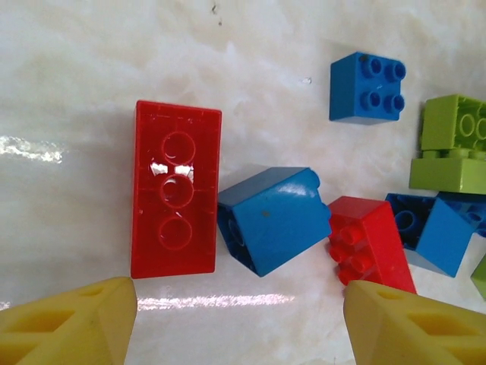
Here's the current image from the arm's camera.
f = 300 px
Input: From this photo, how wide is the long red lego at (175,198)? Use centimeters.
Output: 3.1 centimeters
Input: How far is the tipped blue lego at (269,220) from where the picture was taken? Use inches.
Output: 4.6 inches
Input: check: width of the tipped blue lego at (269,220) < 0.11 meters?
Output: Yes
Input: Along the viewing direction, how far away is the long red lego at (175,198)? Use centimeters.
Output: 11.3 centimeters
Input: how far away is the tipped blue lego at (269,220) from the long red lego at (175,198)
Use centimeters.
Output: 3.7 centimeters
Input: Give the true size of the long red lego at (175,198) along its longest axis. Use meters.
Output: 0.063 meters
